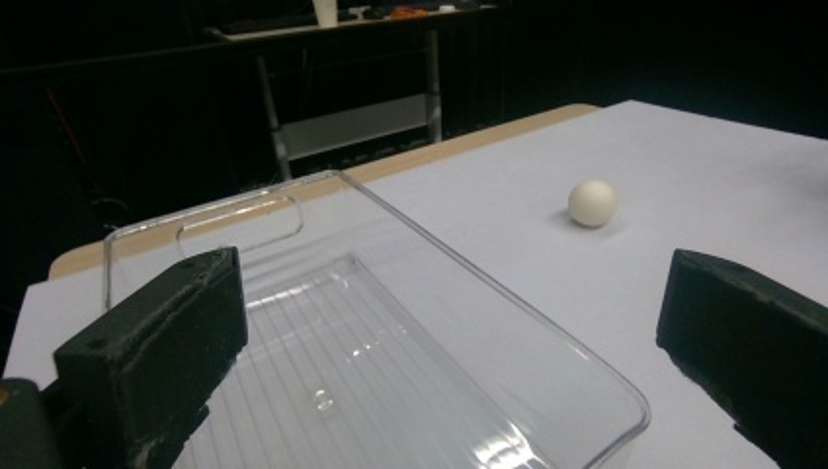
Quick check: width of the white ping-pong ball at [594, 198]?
Approx. 4.0 cm.

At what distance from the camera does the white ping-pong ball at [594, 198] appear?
Approx. 35.7 cm.

